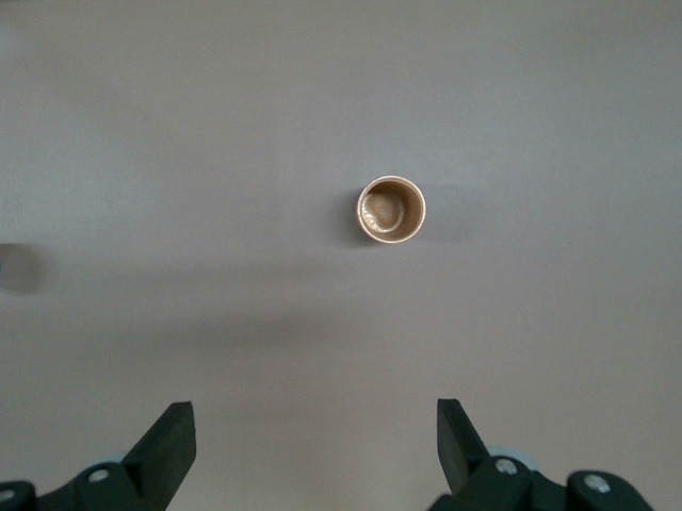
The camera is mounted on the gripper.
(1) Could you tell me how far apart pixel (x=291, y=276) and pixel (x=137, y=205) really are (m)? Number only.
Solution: 0.253
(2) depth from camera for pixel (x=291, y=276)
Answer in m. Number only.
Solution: 0.624
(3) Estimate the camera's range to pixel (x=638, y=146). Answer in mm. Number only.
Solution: 596
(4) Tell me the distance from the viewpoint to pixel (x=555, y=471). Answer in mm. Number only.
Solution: 649
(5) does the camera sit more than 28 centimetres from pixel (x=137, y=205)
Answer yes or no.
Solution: Yes.
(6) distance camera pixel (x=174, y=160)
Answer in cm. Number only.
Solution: 60.9
